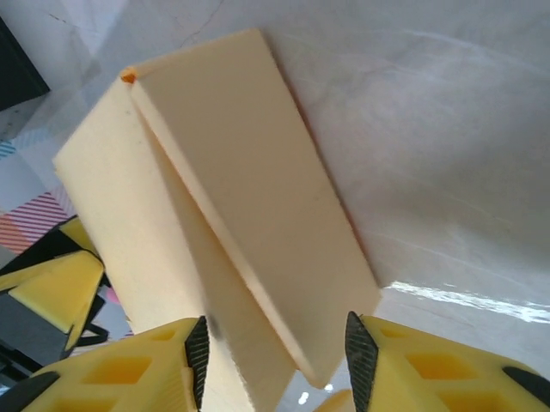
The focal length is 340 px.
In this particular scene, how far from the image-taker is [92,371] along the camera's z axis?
2.53 inches

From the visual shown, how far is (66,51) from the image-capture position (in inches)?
7.69

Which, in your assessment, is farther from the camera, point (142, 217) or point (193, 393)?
point (142, 217)

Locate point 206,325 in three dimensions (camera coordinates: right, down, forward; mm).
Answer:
(-18, 33, 93)

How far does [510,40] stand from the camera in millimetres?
61

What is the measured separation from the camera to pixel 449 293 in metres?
0.11

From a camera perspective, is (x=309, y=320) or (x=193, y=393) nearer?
(x=193, y=393)

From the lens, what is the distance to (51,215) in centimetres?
65.2

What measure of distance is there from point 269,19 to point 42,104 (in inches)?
11.50

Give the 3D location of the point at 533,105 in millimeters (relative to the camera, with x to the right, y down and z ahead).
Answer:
(50, -20, 64)

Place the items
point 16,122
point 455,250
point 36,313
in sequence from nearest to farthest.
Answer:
point 455,250, point 36,313, point 16,122

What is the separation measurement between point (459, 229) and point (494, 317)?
0.106ft

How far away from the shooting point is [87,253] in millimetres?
187

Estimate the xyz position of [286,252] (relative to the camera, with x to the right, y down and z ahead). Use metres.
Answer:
(0.004, 0.013, 0.097)

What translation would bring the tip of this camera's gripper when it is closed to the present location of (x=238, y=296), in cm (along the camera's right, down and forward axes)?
(-1.1, -1.0, 0.1)

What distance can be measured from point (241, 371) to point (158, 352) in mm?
33

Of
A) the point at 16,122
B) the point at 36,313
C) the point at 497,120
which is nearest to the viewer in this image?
the point at 497,120

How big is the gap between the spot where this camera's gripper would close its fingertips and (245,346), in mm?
11

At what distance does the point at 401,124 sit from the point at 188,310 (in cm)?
8.3

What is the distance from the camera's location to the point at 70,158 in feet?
0.49

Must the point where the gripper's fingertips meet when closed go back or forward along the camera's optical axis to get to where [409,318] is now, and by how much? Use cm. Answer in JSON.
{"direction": "forward", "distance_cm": 3.4}

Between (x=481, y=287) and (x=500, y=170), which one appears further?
(x=481, y=287)

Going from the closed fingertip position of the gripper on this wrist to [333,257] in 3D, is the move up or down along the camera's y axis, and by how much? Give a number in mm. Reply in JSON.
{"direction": "up", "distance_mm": 19}

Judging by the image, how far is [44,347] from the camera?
184 millimetres

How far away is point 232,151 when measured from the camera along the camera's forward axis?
86mm

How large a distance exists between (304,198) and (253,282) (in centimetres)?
3.0
